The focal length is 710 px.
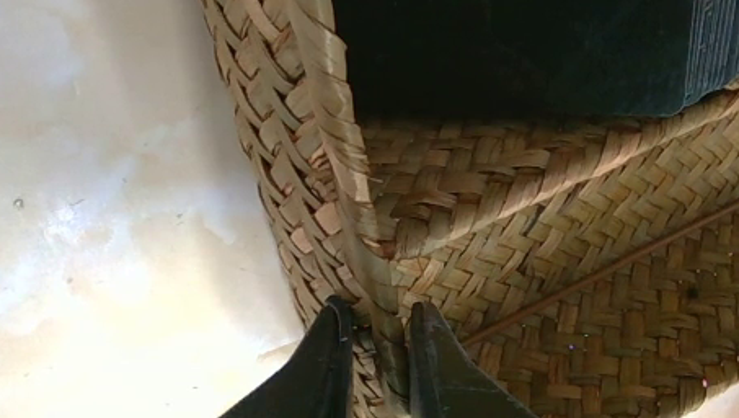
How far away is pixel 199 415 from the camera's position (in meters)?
0.20

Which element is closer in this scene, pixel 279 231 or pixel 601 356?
pixel 279 231

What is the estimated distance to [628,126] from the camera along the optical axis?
12.9 cm

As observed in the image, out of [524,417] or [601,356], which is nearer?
[524,417]

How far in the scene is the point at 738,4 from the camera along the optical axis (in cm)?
11.5

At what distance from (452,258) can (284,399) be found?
10.9cm

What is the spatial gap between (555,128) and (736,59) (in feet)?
0.11

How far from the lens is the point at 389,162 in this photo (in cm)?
13.6

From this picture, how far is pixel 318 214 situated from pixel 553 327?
4.37 inches

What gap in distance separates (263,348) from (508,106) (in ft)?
0.34

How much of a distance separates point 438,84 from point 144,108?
62mm

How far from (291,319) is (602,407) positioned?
0.09m

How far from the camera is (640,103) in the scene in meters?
0.12

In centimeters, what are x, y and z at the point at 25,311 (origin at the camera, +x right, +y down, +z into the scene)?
(-7.8, 2.3, 16.1)

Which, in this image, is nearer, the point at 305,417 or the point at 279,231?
the point at 305,417

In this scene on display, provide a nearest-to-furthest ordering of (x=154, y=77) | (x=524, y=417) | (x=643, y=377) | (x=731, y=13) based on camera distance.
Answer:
(x=524, y=417) < (x=731, y=13) < (x=154, y=77) < (x=643, y=377)

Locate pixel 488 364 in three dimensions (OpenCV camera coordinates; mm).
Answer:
(35, 46, 204)

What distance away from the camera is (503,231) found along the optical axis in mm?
200

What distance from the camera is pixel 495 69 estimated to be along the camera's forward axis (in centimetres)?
13.1

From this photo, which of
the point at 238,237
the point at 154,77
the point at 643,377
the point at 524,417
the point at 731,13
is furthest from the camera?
the point at 643,377

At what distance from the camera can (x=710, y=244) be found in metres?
0.23

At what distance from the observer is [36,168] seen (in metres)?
0.15

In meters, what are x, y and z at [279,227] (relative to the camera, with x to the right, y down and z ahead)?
(-0.020, 0.004, 0.159)
